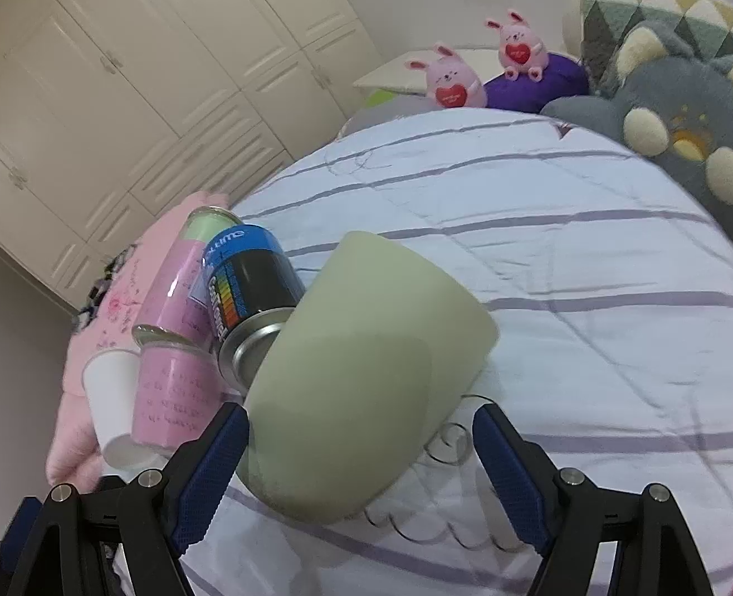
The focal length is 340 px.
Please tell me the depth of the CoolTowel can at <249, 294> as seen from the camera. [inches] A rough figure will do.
7 in
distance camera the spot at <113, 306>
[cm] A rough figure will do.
95 cm
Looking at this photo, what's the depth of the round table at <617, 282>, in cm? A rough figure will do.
14 cm
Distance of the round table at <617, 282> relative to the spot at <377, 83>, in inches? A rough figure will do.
56 in
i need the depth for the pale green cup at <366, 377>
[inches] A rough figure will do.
4 in
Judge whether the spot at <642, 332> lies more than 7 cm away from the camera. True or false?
True
